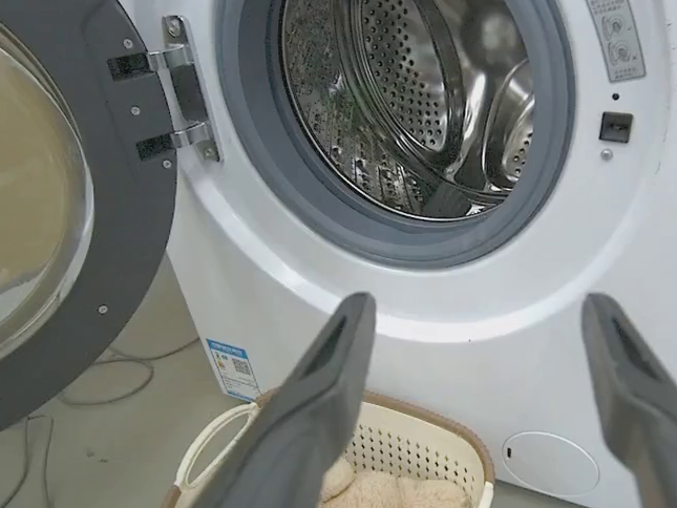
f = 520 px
camera-to-door at (135, 223) distance (inches)	22.0
measured distance the surface at (266, 481) to the door at (135, 223) (inches)	20.5
estimated depth of the machine at (639, 253) (inches)	14.7
the surface at (362, 28)-the surface at (58, 298) closer to camera	surface at (58, 298)
